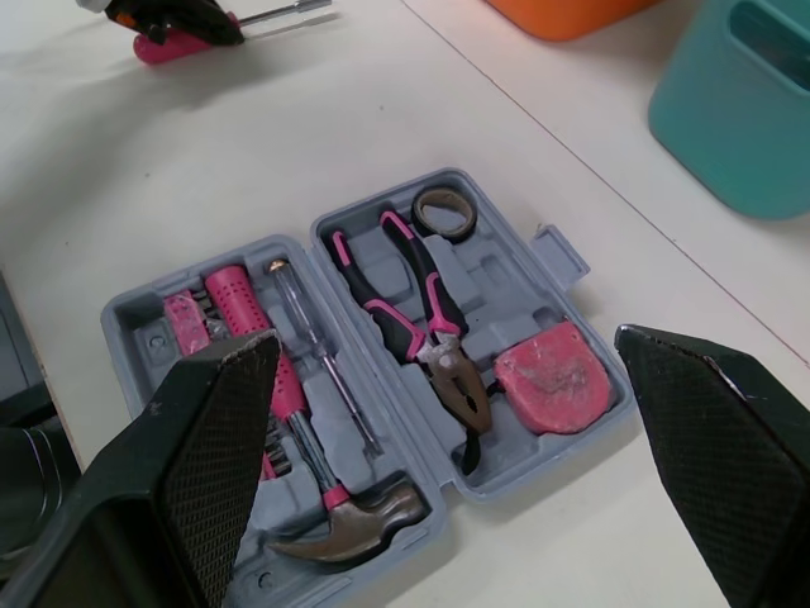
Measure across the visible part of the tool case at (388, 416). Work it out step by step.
Physical span: about 19.4 cm
Edges: (314, 224), (435, 537)
Span in the image = sqrt((435 - 314)^2 + (537 - 224)^2) = 336 px
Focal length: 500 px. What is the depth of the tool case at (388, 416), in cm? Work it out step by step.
Distance from the camera = focal length * physical span / span in the image = 500 * 19.4 / 336 = 28.9 cm
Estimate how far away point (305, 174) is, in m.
0.359
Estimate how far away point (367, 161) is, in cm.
36.9
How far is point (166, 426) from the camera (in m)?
0.063
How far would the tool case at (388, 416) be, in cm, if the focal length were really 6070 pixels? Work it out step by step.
Distance from the camera = focal length * physical span / span in the image = 6070 * 19.4 / 336 = 350.5 cm
